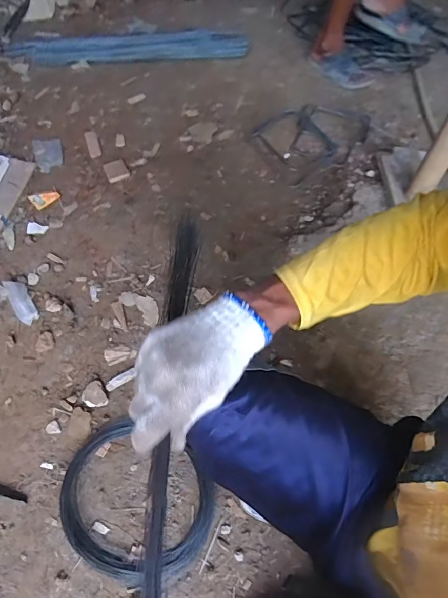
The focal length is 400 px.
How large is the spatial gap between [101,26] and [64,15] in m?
0.19

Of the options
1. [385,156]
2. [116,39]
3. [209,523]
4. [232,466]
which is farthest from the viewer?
[116,39]

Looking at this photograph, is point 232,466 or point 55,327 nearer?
point 232,466

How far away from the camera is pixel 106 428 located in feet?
2.76

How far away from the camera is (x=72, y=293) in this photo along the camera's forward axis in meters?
1.08

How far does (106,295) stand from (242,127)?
85.5cm

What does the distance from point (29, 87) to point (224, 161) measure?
936 mm

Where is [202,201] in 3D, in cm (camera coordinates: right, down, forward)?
(-7.1, -28.1, 127.9)

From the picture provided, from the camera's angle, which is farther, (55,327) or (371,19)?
(371,19)

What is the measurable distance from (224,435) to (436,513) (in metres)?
0.22

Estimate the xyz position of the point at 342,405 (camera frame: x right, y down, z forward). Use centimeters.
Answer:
(15.6, 14.6, 52.1)

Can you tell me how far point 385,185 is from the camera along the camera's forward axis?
1259 millimetres

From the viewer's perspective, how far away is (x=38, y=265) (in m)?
1.13

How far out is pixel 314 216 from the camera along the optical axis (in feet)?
4.10

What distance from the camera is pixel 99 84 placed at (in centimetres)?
173.5

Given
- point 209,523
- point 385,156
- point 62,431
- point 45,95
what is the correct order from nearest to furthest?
point 209,523
point 62,431
point 385,156
point 45,95

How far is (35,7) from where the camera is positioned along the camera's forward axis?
84.10 inches

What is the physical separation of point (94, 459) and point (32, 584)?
9.96 inches

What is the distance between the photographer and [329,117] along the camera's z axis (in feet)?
4.97

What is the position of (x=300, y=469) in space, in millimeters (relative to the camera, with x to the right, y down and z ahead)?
(95, 214, 469)

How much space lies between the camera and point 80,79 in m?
1.77

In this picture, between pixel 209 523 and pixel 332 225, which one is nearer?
pixel 209 523

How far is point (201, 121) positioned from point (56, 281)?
0.80 m
